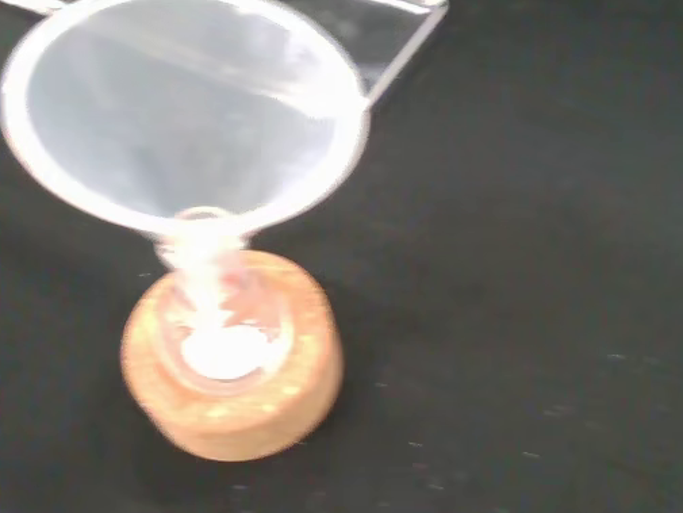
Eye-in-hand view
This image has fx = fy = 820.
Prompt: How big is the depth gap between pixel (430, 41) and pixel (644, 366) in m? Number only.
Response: 0.118

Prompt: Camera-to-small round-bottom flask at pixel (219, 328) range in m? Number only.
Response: 0.293

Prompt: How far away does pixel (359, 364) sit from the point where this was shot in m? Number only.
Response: 0.328

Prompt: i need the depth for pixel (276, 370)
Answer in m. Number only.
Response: 0.297

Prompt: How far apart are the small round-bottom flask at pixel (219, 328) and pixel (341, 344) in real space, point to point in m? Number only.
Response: 0.060

